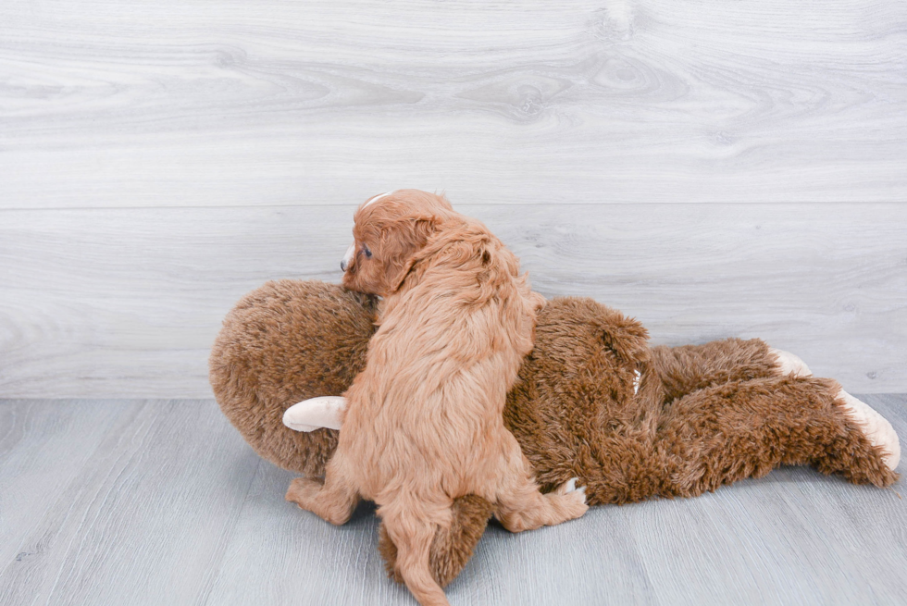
i need the depth for the stuffed animal at 557,405
I need it in inches. Answer in a sentence. -> The camera is 26.0 inches from the stuffed animal at 557,405.
What's the physical length of the stuffed animal at 557,405 (inches)? Answer in a sentence. -> My estimate is 21.3 inches.
